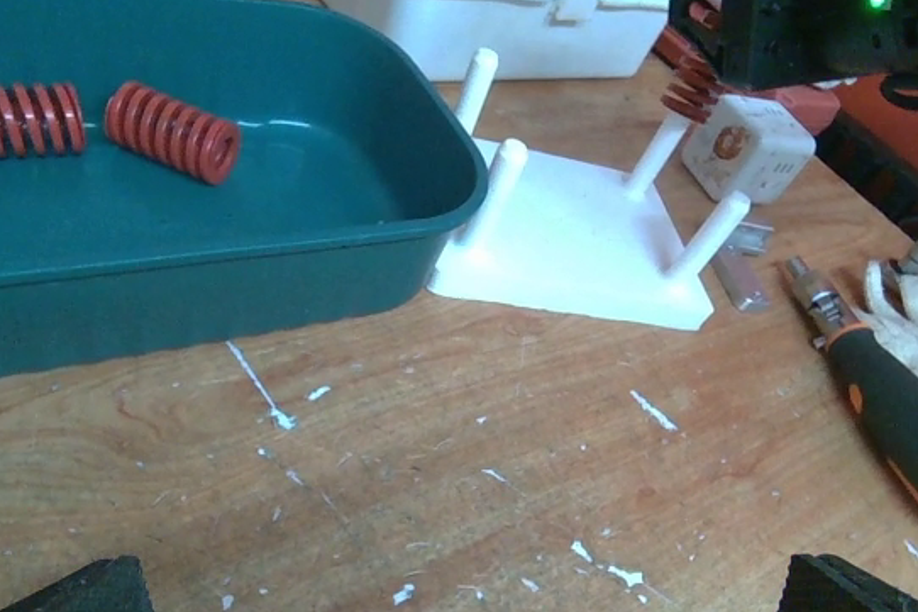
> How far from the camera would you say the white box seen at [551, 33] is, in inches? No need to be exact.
18 inches
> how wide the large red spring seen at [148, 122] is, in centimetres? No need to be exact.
3 centimetres
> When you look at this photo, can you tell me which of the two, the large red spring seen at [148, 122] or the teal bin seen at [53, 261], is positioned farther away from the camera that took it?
the large red spring
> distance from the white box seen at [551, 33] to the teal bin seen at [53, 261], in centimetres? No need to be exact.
38 centimetres
